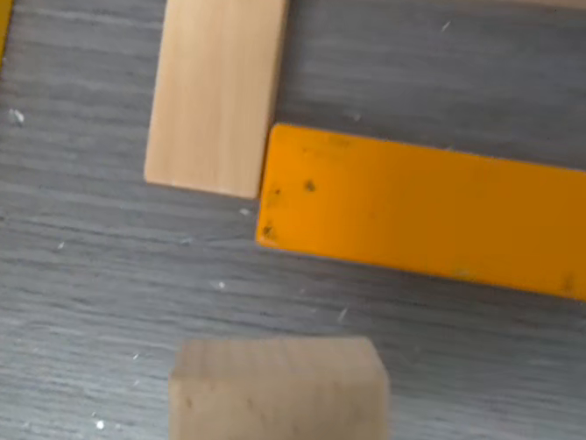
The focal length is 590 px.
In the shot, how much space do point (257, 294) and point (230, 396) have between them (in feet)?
0.269

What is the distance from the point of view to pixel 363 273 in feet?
0.517

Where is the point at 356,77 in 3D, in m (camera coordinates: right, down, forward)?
(0.017, -0.035, 0.157)

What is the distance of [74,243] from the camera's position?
16.4 cm

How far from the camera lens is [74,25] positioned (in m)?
0.164

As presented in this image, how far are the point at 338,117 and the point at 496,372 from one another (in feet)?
0.248

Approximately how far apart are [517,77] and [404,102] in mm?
30

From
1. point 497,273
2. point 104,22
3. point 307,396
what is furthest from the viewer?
point 104,22

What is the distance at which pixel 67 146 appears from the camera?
16.4 centimetres

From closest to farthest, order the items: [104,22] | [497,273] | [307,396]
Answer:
1. [307,396]
2. [497,273]
3. [104,22]

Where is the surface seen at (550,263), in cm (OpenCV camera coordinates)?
(6.1, 1.0, 14.0)

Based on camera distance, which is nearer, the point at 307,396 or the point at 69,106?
the point at 307,396

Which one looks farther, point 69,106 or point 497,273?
point 69,106

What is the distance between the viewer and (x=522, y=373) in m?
0.154

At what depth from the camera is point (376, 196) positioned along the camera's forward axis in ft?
0.472

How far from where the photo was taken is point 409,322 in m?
0.157

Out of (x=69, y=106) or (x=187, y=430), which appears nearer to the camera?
(x=187, y=430)

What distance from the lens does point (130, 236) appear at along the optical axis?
162mm

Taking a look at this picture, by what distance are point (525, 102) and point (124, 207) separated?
111mm

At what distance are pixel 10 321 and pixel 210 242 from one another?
61 mm

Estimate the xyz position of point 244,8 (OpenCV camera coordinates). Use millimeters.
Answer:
(-12, -48, 144)

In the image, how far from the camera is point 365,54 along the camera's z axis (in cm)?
15.7

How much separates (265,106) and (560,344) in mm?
95
